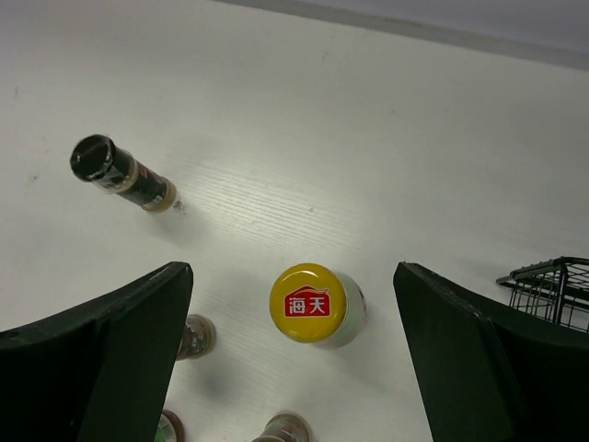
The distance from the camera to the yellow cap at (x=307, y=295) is 5.9 inches.
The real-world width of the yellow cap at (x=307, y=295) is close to 1.2 inches.
